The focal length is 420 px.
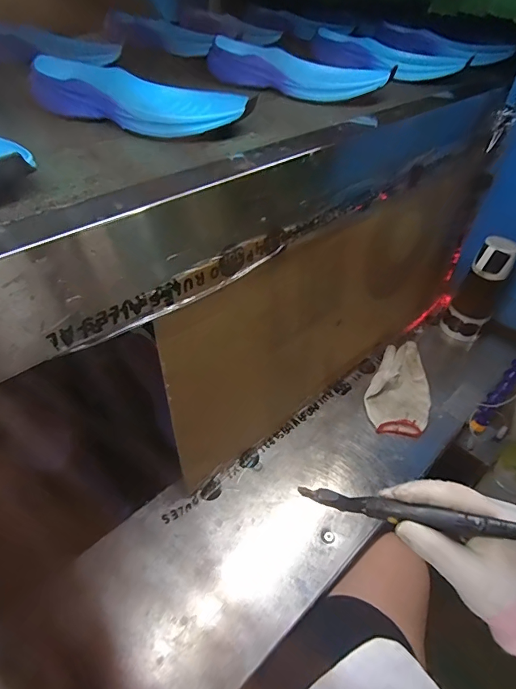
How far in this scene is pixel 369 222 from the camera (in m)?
0.590

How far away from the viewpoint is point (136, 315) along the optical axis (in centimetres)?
36.6

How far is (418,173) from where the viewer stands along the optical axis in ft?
2.004

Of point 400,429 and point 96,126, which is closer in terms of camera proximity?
point 96,126

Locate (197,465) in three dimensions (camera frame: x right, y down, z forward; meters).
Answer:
(-0.083, 0.164, 0.569)

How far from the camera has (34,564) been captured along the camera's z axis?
20.10 inches

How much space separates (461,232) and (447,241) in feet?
0.100

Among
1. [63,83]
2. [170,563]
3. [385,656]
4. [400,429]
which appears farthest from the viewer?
[400,429]

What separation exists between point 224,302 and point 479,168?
568 mm

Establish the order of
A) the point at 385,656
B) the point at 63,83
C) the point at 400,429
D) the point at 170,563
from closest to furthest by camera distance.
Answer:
the point at 385,656, the point at 63,83, the point at 170,563, the point at 400,429

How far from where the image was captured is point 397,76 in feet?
2.134

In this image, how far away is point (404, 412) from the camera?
67.8 cm

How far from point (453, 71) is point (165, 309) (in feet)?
1.990

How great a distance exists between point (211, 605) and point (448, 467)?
459 millimetres

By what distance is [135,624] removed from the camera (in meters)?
0.477

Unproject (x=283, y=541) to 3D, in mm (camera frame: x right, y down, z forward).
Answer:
(32, 253, 539)

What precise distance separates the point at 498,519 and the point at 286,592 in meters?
0.311

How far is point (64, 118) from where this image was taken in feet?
1.516

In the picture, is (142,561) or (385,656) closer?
(385,656)

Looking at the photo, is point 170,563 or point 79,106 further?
point 170,563

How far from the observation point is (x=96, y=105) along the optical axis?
1.465 ft

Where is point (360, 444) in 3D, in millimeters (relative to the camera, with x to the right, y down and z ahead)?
(161, 155, 654)

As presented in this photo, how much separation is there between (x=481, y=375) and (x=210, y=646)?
0.647 metres
